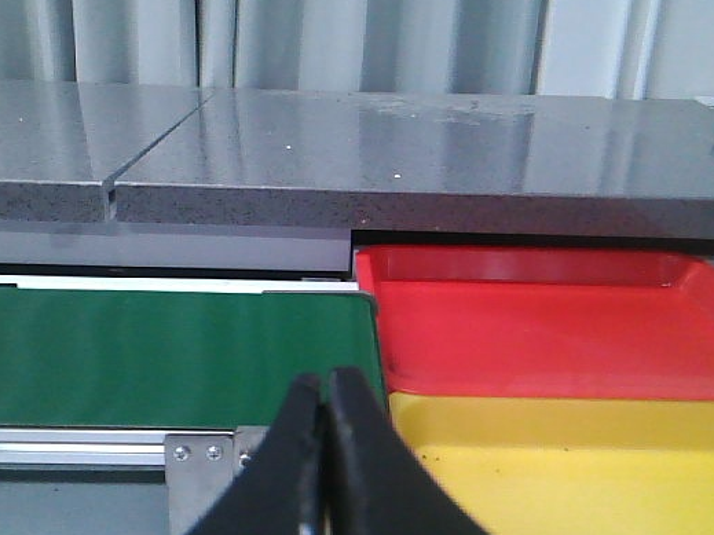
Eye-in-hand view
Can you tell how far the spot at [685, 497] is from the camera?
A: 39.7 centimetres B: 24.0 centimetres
A
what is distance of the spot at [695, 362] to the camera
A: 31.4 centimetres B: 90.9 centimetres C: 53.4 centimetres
C
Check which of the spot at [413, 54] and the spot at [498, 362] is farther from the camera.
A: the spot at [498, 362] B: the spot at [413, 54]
B
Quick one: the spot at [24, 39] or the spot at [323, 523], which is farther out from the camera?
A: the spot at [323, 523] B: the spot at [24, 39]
B
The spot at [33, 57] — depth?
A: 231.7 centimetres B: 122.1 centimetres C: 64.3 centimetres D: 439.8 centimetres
B
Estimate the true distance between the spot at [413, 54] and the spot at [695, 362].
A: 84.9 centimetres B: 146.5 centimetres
A
